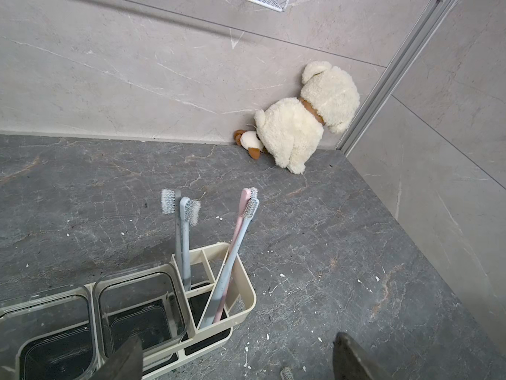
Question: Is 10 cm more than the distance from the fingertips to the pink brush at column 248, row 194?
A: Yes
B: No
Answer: B

